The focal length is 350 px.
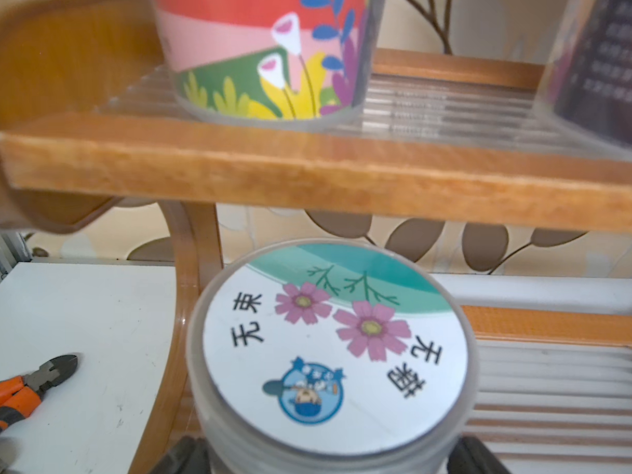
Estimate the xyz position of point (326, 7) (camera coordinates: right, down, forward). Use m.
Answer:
(0.002, -0.042, 0.071)

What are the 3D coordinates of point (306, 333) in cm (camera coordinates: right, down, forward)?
(-0.2, 2.3, 8.5)

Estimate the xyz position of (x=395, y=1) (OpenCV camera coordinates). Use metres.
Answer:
(0.075, -0.205, 0.335)

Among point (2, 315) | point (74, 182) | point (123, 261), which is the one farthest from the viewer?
point (123, 261)

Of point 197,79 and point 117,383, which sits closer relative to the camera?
point 197,79

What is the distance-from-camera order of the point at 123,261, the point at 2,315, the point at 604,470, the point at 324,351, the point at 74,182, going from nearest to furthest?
the point at 74,182 → the point at 324,351 → the point at 604,470 → the point at 2,315 → the point at 123,261

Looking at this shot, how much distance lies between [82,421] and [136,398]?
43 mm

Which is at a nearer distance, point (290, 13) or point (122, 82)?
point (290, 13)

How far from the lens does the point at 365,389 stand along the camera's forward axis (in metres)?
0.075

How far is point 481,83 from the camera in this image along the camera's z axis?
0.131 metres

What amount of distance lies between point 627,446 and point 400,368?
0.398 meters

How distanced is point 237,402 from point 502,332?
190 mm

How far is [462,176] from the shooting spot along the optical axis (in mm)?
60

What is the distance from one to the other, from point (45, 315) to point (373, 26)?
1.523 ft

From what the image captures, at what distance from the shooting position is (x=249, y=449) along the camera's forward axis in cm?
6.9

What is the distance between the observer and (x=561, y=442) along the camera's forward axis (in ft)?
1.027

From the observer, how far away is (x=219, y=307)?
90 mm

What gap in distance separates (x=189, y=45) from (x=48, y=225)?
44 mm

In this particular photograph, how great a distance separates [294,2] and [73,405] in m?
0.384

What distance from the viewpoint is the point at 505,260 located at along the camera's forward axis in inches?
20.24

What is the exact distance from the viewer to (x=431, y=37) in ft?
1.150

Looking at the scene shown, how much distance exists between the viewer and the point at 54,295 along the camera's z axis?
42.4 centimetres

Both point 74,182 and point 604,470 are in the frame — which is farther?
point 604,470
